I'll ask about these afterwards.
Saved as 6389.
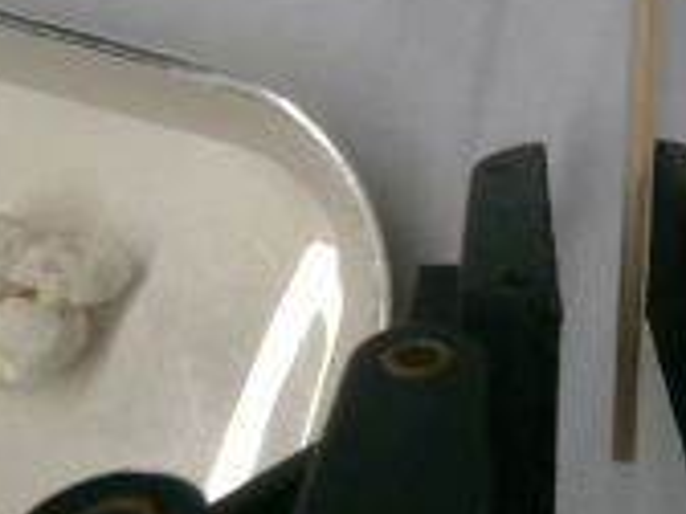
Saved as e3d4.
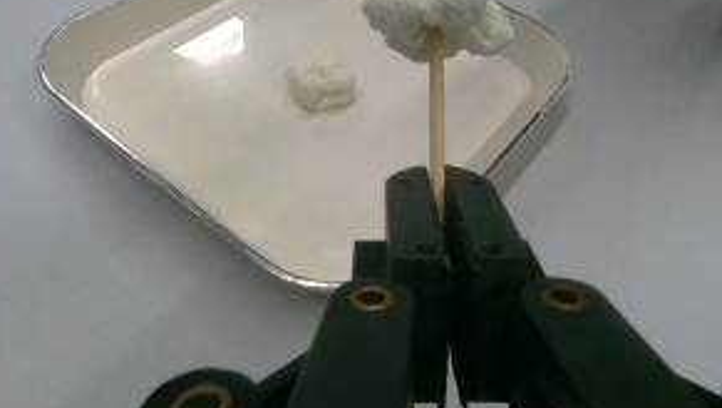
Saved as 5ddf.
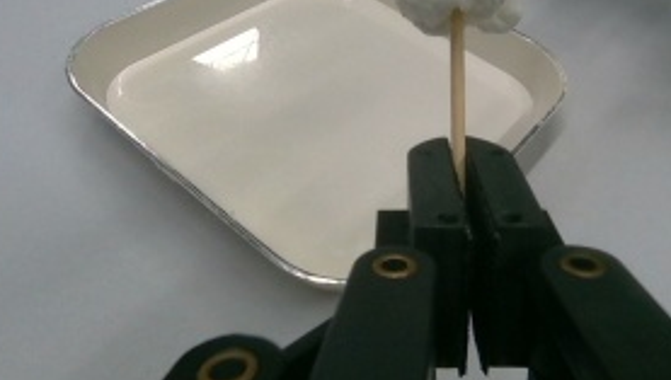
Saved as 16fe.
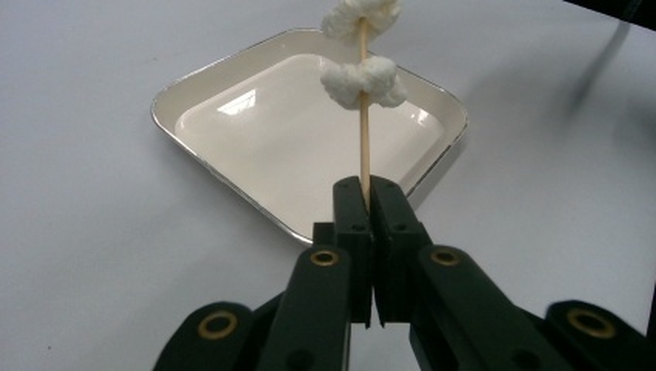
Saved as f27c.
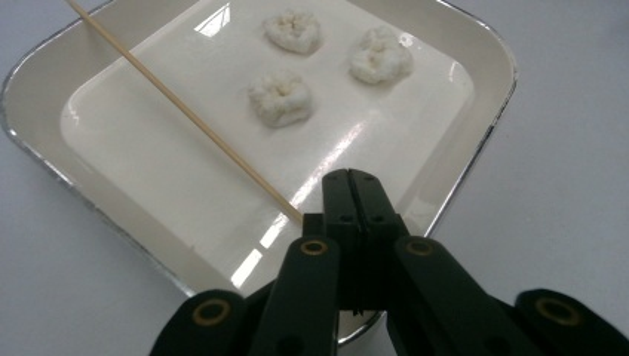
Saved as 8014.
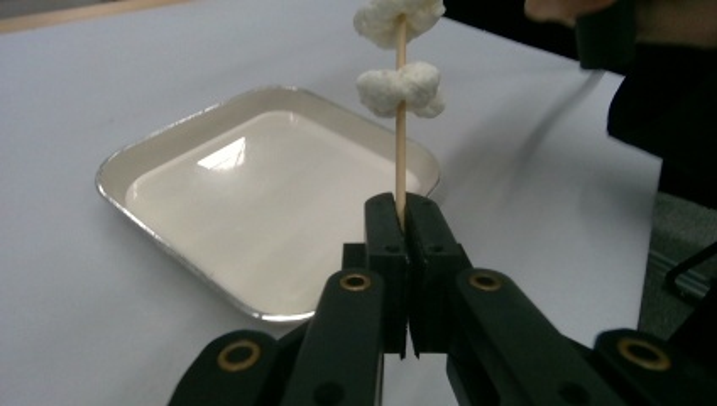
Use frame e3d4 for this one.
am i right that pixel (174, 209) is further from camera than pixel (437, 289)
Yes
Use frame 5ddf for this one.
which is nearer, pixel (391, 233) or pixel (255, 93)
Pixel (391, 233)
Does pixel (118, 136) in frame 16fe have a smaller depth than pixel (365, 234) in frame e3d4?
No
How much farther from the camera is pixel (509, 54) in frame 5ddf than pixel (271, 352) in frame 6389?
9.1 centimeters
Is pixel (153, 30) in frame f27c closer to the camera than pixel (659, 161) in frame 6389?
No
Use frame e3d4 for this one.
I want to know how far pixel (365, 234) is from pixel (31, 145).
11.6 centimeters
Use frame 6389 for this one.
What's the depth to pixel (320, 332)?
13.3 centimeters
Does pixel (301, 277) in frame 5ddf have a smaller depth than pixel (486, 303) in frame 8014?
No
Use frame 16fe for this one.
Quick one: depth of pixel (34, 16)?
26.5 centimeters
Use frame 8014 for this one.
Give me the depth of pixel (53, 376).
13.7 centimeters
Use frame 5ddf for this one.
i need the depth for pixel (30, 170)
18.7 centimeters
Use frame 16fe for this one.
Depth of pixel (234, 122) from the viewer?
20.9 centimeters
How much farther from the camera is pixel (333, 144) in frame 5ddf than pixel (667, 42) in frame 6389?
7.4 centimeters
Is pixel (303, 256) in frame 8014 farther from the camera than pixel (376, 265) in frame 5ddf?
Yes
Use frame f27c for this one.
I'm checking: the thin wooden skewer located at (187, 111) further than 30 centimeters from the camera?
No
